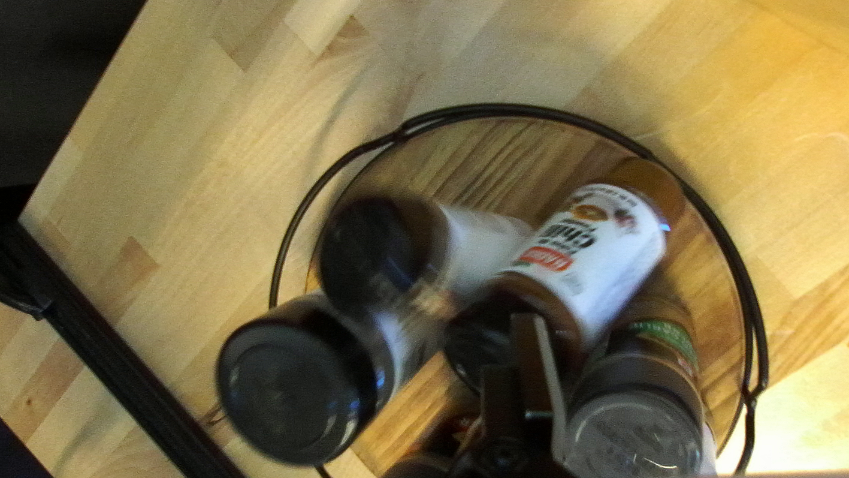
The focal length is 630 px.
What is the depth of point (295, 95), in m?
0.348
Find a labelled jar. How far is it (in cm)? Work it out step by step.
Position in the image: (316, 366)
Endpoints: (267, 313), (375, 413)
Apparent size = √((375 - 267)² + (413 - 313)²) = 147 px
True size ≈ 5.0 cm
Depth = focal length · true size / apparent size = 630 · 5.0 / 147 = 21.4 cm
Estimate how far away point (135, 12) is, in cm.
55.8
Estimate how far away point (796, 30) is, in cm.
26.7
